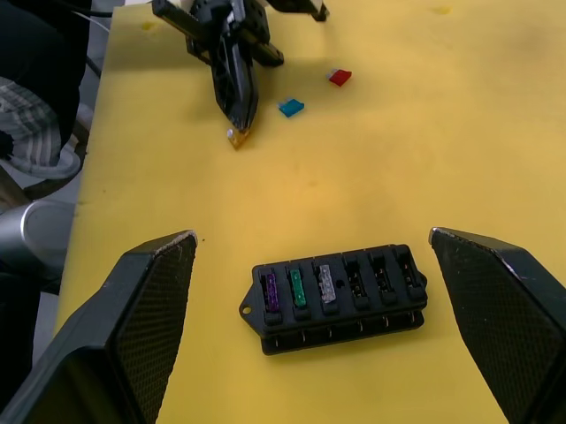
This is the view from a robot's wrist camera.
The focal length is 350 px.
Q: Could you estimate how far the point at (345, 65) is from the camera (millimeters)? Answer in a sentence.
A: The point at (345, 65) has a depth from the camera of 324 mm.
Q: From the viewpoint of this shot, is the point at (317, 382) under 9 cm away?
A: no
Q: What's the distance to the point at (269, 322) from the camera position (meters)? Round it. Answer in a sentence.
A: The z-distance from the camera to the point at (269, 322) is 0.18 m.
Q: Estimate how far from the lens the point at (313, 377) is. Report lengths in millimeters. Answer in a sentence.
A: The camera is separated from the point at (313, 377) by 191 mm.
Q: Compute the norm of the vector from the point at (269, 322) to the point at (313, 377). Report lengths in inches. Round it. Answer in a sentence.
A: The real-world distance between the point at (269, 322) and the point at (313, 377) is approximately 2 in.
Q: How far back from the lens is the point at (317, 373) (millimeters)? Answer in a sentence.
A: The point at (317, 373) lies at roughly 192 mm from the camera.
